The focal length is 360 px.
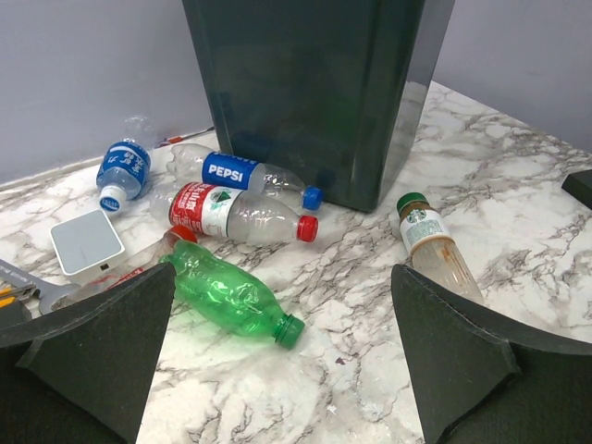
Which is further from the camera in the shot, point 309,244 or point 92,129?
point 92,129

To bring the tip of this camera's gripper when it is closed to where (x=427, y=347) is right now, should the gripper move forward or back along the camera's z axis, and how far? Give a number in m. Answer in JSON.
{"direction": "back", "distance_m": 0.040}

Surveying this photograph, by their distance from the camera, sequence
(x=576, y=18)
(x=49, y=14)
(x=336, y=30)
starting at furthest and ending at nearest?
(x=576, y=18)
(x=49, y=14)
(x=336, y=30)

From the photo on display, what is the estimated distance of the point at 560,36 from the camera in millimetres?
629

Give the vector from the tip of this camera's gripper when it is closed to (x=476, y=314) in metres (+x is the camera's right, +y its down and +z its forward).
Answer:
(0.052, 0.004, -0.058)

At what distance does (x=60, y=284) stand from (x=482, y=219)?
54.7 centimetres

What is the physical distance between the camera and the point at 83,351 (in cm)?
8.6

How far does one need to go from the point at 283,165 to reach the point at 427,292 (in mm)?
416

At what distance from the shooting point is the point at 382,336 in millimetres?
373

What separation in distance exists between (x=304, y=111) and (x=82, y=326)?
38.2cm

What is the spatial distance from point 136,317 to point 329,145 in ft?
1.203

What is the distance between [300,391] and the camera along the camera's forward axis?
0.333 metres

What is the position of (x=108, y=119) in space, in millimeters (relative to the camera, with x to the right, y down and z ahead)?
(-325, -182, 613)

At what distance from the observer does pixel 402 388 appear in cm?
33.4

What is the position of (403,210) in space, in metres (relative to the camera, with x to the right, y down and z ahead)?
(0.134, -0.021, 0.464)

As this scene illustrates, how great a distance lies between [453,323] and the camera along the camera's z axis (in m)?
0.091

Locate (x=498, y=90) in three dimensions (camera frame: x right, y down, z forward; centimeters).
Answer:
(41.9, -28.7, 75.6)

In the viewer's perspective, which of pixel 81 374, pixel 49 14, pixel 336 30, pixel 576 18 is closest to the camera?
pixel 81 374

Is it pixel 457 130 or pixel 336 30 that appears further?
pixel 457 130

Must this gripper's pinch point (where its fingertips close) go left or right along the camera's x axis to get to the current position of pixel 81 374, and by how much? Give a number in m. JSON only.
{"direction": "left", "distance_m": 0.045}

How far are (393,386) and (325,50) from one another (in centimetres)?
33.4

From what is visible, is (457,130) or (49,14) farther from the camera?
(457,130)

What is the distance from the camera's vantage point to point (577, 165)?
594mm

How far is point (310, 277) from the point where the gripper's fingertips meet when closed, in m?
0.285

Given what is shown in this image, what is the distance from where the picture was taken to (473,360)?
8.1cm

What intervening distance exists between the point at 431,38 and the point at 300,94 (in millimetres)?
163

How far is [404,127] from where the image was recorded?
0.479m
